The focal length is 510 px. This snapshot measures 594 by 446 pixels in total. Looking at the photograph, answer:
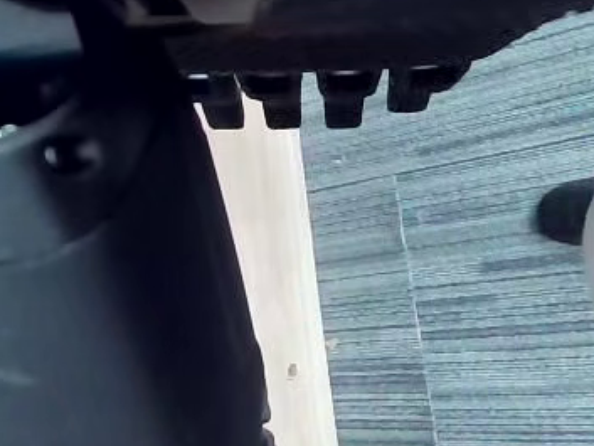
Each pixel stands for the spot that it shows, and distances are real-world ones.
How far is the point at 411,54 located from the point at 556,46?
1.942 ft

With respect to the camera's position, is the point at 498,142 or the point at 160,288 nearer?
the point at 160,288

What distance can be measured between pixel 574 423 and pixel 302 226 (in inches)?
14.46

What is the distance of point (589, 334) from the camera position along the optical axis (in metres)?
0.551

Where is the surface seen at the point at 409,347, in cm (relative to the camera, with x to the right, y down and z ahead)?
(13.4, 14.9, 62.1)

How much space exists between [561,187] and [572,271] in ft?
0.299

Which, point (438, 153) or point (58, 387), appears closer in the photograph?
point (58, 387)

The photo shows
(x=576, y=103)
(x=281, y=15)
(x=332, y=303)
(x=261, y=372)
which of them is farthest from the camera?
(x=332, y=303)

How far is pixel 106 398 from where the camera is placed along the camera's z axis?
0.194 feet

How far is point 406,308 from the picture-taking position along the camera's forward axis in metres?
0.625

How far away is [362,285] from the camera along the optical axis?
2.122ft

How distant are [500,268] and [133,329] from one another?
1.921 feet

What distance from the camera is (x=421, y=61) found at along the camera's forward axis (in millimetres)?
79

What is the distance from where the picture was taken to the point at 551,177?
1.865 feet

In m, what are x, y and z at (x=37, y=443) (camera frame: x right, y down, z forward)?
(-0.031, 0.026, 0.061)

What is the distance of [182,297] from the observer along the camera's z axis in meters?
0.063

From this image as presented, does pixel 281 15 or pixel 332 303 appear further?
pixel 332 303

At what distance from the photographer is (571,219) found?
0.548 metres

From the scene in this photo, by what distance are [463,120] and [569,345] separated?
0.273 m

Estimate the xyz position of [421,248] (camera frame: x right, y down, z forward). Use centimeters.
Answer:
(15.0, 3.0, 62.0)

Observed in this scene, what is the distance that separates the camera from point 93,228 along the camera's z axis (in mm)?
51

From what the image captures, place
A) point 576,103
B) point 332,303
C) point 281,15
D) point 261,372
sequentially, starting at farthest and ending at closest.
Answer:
point 332,303, point 576,103, point 261,372, point 281,15

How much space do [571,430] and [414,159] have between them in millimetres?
335
